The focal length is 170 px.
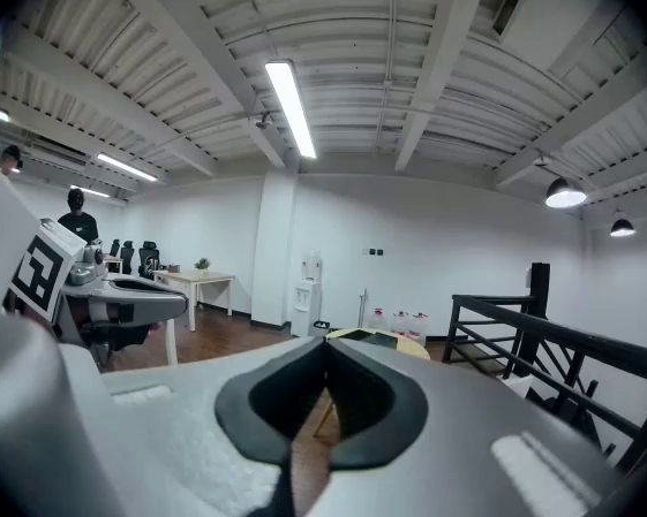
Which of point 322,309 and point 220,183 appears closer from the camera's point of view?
point 322,309

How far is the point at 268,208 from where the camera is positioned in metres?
2.501

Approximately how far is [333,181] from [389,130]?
41.63 inches

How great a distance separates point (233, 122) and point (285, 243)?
1.834 meters

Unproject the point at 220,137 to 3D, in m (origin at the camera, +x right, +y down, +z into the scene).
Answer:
(-1.557, -1.835, 2.125)

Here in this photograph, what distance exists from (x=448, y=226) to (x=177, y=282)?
4587 mm

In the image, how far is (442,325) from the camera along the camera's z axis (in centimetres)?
224.3

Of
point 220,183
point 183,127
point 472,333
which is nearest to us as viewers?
point 472,333

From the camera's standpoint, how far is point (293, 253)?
102.36 inches

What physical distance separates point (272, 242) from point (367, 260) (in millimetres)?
1389

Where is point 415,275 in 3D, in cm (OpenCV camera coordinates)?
(133.0, 24.9, 233.4)

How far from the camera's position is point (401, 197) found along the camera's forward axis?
237.9 cm

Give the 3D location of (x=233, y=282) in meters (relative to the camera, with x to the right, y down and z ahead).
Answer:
(-1.533, 0.411, 2.775)

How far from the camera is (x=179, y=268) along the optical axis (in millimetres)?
2298

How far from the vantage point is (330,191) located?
8.344 feet

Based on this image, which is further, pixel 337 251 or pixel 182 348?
pixel 337 251

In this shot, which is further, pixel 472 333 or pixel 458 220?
pixel 458 220

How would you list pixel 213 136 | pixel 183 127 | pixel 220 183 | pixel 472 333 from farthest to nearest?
pixel 220 183, pixel 213 136, pixel 183 127, pixel 472 333

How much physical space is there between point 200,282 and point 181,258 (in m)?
1.635

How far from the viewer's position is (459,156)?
199.0 cm

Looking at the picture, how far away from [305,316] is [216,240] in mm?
2092

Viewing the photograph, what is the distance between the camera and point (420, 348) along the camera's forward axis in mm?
825

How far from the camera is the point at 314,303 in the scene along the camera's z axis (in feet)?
7.616
